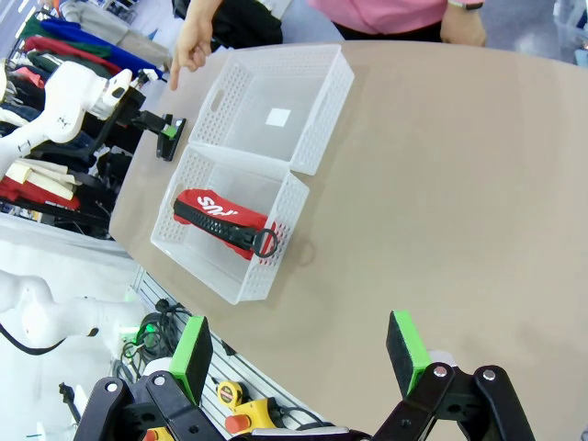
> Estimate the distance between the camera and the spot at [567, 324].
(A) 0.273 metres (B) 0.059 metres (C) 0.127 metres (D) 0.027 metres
(A)
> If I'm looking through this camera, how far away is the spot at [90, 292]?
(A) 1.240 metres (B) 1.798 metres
(B)
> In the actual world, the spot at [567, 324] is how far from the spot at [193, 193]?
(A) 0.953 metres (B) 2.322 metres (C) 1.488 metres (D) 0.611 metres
(D)
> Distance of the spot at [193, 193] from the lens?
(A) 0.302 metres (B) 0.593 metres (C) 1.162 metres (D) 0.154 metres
(B)
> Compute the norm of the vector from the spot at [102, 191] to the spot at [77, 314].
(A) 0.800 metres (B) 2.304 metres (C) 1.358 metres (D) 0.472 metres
(B)
